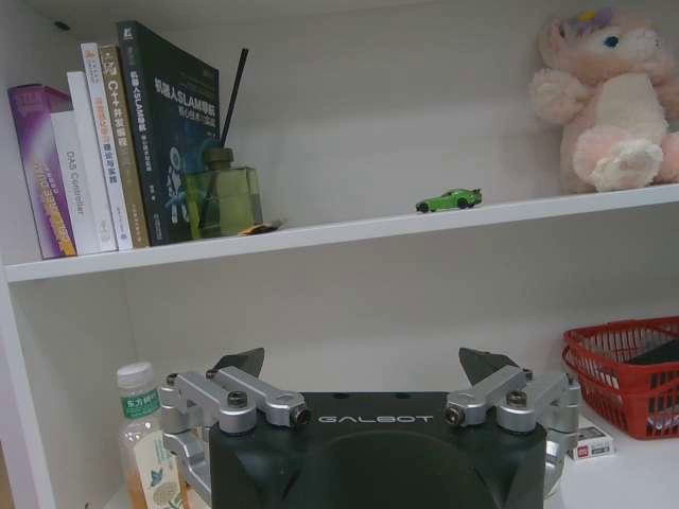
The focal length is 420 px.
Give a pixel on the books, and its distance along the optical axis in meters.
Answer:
[107, 147], 0.484 meters

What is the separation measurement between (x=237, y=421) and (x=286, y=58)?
0.65 metres

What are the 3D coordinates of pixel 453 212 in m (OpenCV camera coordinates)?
(0.121, -0.051, 0.450)

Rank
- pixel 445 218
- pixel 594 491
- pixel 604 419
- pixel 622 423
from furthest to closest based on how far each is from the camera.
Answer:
pixel 604 419 → pixel 622 423 → pixel 594 491 → pixel 445 218

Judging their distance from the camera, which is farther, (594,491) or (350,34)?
(350,34)

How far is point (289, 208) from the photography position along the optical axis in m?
0.68

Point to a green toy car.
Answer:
(450, 198)

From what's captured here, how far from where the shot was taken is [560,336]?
717 millimetres

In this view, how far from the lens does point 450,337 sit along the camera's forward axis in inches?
28.04

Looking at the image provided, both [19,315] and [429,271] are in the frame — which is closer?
[19,315]

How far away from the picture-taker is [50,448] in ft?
1.58

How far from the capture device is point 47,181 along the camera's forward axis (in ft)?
1.62

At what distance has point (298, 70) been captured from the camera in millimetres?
658

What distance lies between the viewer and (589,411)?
2.128ft

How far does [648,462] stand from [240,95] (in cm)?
76.8

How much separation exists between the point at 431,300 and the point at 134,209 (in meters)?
0.47

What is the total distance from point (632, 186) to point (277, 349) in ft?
1.83

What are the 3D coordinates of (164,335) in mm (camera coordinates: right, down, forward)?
(-297, 128, 701)

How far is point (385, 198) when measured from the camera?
0.68 meters
